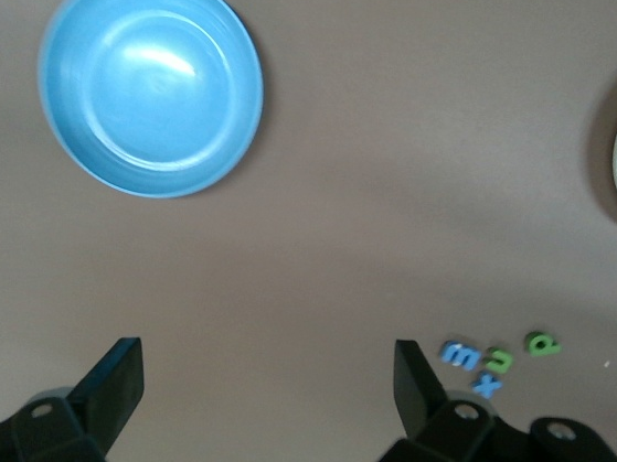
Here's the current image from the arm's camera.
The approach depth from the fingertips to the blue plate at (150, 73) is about 25 cm.
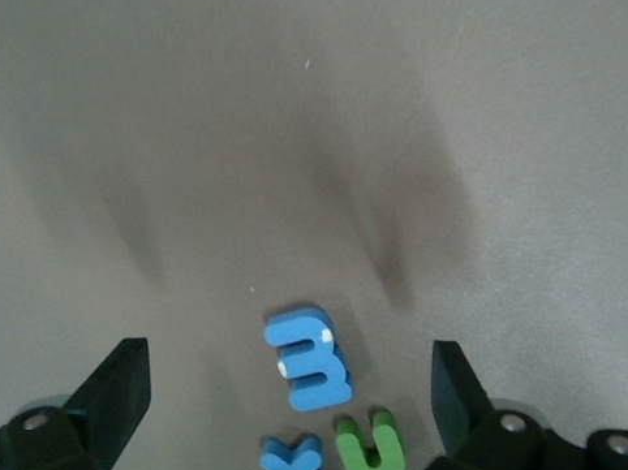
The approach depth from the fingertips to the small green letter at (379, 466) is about 2 cm.
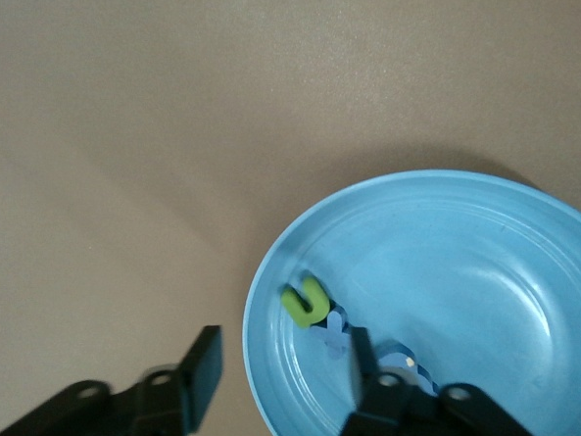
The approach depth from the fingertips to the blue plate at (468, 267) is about 3 cm.
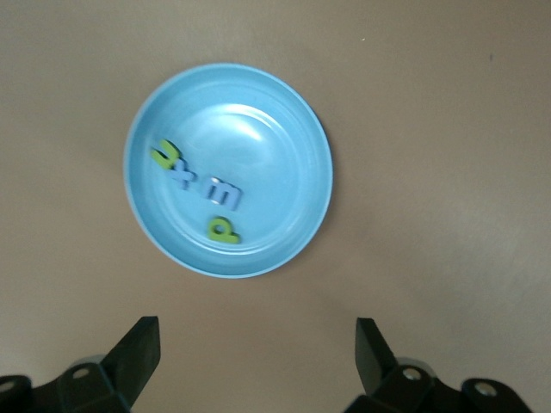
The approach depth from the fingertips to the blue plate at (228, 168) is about 18 cm.
